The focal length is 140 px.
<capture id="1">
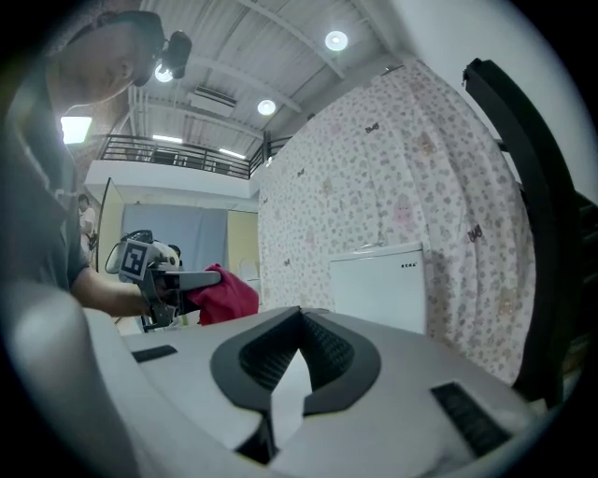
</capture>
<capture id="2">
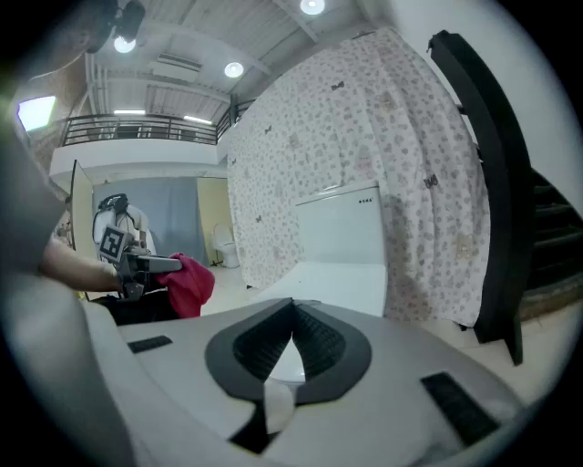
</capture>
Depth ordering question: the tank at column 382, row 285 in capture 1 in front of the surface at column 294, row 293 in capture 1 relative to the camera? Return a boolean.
True
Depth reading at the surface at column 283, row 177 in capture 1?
About 1243 millimetres
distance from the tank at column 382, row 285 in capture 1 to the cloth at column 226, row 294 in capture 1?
About 459 millimetres
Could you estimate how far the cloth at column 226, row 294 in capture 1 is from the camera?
About 225 millimetres
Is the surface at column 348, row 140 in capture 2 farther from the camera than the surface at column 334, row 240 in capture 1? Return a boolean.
False
